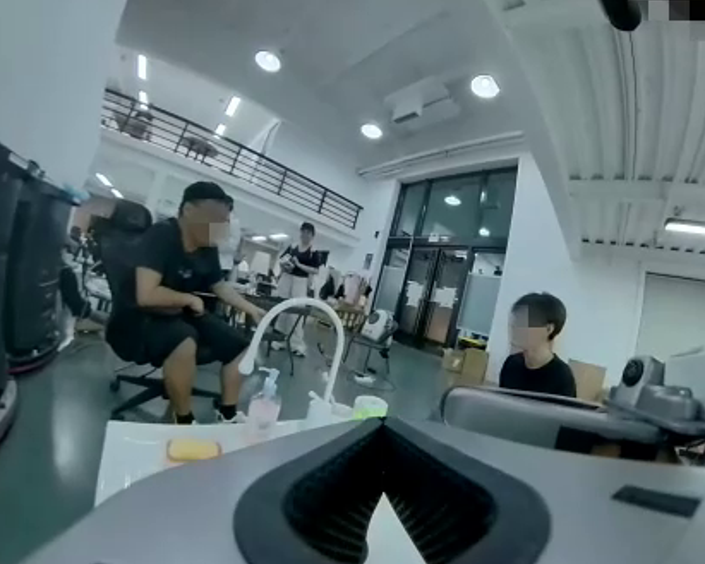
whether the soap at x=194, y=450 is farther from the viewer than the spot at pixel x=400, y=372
No.
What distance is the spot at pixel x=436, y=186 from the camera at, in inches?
244.4
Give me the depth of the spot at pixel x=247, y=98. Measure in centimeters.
517.5
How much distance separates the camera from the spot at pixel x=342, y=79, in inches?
192.8
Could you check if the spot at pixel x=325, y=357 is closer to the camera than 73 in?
No.
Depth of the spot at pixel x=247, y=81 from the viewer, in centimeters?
496.6
